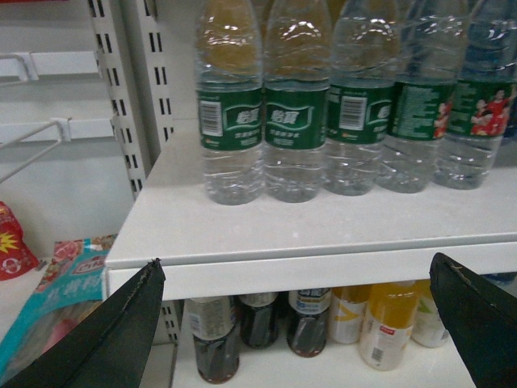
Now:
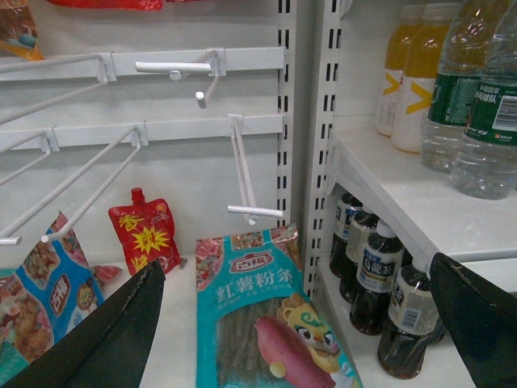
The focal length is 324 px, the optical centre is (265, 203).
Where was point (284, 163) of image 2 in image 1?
[135, 166]
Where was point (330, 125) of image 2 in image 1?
[171, 129]
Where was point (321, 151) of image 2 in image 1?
hidden
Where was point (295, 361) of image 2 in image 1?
hidden
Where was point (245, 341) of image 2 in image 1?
[39, 344]
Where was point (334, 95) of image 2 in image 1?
[168, 99]
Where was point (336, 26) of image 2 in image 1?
[154, 30]
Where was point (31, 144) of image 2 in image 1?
out of view
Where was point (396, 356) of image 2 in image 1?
[202, 362]
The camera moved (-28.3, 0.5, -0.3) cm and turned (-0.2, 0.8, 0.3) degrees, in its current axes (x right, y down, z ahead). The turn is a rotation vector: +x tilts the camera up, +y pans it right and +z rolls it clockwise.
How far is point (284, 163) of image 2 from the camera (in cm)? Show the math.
In image 1: (135, 166)
Lens distortion: small
Corrected for the turn = (135, 166) rotated by (0.2, -0.8, -0.3) degrees = (129, 165)
Disparity in x = 129 - 284 = -155 px
Pixels from centre = 129 - 265 = -136 px
Depth = (focal length * move right - pixels from centre * move ahead) / disparity = (324 * (-28.3) - (-136) * (-0.3)) / (-155) = (-9169.2 - 40.8) / (-155) = -9210 / (-155) = 59.4 cm
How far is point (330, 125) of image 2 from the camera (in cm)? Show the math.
In image 1: (171, 129)
Lens distortion: small
Corrected for the turn = (171, 129) rotated by (0.2, -0.8, -0.3) degrees = (166, 128)
Disparity in x = 166 - 330 = -164 px
Pixels from centre = 166 - 265 = -99 px
Depth = (focal length * move right - pixels from centre * move ahead) / disparity = (324 * (-28.3) - (-99) * (-0.3)) / (-164) = (-9169.2 - 29.7) / (-164) = -9198.9 / (-164) = 56.1 cm
